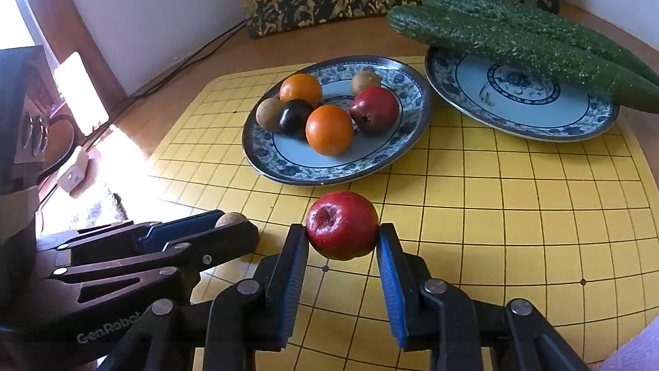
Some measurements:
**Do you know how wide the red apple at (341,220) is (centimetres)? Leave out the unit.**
2.9

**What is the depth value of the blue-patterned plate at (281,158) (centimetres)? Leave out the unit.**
20.5

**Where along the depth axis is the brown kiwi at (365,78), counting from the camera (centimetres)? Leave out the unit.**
21.3

